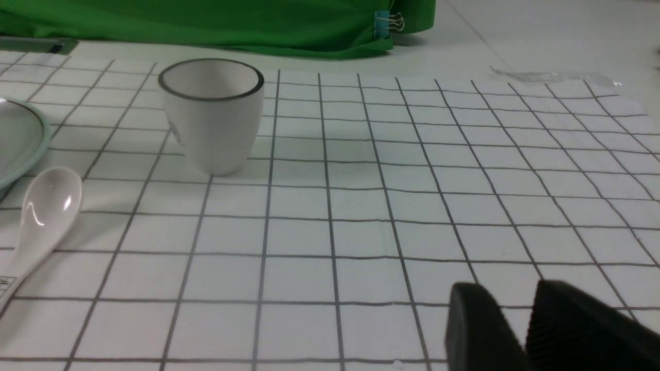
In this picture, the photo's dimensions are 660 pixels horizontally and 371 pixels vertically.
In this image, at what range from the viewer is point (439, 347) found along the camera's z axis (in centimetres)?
27.7

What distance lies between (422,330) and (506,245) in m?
0.11

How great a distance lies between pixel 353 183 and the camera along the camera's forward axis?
399 mm

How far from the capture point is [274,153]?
0.42 m

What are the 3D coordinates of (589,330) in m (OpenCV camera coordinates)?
(0.052, 0.028, 0.098)

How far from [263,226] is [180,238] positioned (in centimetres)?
5.9

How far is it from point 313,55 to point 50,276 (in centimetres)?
42.4

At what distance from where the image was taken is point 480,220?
376mm

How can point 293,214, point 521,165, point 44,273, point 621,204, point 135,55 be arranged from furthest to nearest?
point 135,55 → point 521,165 → point 621,204 → point 293,214 → point 44,273

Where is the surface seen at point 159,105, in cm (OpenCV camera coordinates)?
(-18.1, -8.9, 47.3)

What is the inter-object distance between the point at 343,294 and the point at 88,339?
5.84 inches

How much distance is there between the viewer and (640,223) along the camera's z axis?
0.39m

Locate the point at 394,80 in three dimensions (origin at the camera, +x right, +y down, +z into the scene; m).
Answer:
(0.067, -0.140, 0.577)

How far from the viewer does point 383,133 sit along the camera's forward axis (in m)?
0.47

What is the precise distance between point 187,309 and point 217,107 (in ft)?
0.46

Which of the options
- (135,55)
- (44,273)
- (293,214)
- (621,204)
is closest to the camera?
(44,273)

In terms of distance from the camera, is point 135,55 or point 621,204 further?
point 135,55

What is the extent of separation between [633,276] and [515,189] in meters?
0.11

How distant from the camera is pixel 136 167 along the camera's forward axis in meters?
0.39

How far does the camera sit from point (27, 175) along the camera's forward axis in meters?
0.36

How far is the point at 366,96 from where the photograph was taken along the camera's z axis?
0.54 metres

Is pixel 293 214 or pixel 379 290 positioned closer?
pixel 379 290

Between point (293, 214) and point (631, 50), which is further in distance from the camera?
point (631, 50)
